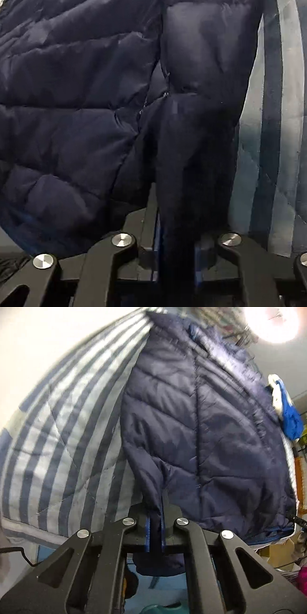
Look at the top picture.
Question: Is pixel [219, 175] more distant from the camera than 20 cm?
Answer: no

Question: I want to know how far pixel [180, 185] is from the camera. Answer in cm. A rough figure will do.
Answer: 9 cm

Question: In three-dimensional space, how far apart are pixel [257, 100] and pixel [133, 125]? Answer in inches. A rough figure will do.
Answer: 3 in

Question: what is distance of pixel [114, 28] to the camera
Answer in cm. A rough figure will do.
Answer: 15 cm

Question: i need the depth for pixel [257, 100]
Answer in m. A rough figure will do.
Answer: 0.10 m

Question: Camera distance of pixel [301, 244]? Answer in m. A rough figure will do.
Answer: 0.09 m

